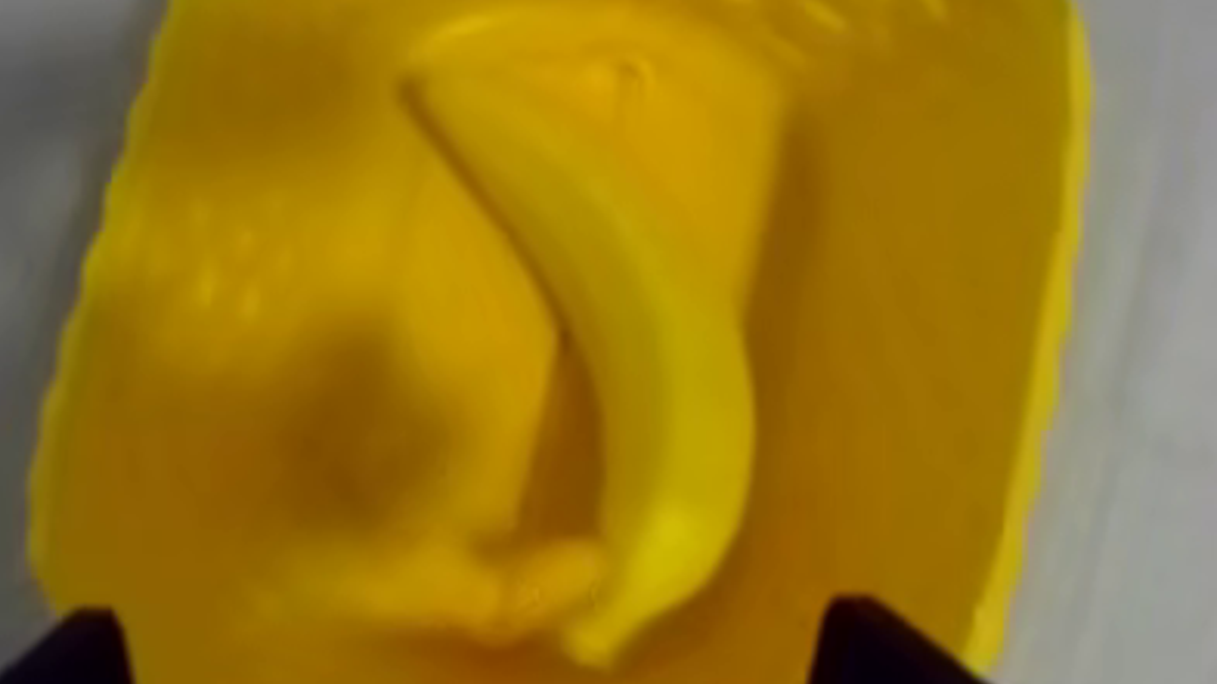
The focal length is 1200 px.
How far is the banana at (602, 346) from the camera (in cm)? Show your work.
True span ≈ 14.1 cm
Endpoints: (550, 101), (659, 613)
Span in pixels = √((659 − 550)² + (613 − 101)²) = 523 px
Depth = focal length × true span ÷ span in pixels = 1200 × 14.1 ÷ 523 = 32.4 cm
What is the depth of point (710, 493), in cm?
30.4
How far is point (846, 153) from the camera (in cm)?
30.1
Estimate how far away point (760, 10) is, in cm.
30.7
